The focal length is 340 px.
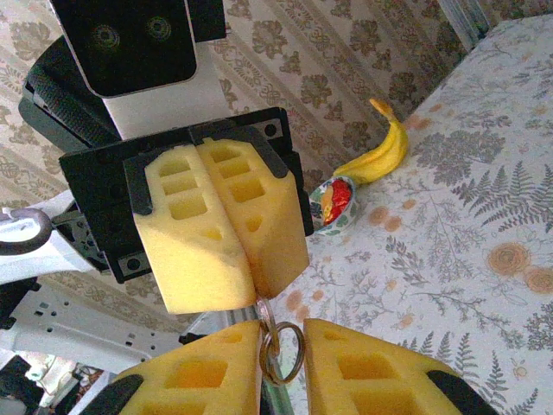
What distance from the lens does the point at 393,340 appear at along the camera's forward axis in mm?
402

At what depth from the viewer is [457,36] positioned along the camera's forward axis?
0.713 meters

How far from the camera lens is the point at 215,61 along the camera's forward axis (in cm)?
62.2

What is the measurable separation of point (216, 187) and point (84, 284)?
74.1cm

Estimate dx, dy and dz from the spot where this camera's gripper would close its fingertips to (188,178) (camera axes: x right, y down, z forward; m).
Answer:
(-0.031, -0.045, 0.018)

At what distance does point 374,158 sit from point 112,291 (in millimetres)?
613

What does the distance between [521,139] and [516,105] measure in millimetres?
76

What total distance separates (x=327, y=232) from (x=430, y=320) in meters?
0.223

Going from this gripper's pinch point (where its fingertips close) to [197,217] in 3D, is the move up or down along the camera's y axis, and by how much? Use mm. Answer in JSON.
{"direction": "up", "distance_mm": 33}

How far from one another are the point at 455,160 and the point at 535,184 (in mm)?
127

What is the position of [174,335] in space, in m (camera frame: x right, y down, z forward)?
(-0.138, 0.169, 0.441)

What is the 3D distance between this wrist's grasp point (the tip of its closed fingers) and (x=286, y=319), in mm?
496

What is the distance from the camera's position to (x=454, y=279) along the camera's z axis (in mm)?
392

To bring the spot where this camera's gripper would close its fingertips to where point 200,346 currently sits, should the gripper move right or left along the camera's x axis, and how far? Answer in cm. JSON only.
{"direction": "left", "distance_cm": 1.9}

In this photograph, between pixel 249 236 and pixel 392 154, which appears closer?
pixel 249 236

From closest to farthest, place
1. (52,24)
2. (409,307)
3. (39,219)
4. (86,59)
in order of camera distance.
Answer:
(86,59) < (39,219) < (409,307) < (52,24)

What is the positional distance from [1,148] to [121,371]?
475mm

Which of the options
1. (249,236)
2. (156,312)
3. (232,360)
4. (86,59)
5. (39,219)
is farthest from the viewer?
(156,312)

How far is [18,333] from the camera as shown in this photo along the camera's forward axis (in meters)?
0.354

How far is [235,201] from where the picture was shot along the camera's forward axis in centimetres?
10.2

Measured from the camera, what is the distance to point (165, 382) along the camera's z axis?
0.205 feet

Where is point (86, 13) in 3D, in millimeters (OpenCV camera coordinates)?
(-63, -64, 110)

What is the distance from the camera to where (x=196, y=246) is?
0.087 m

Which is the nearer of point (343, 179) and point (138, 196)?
point (138, 196)

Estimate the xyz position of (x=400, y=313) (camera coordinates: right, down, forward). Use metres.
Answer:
(0.151, 0.132, 0.417)

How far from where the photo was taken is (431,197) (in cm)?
49.4

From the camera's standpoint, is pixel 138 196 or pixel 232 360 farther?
pixel 138 196
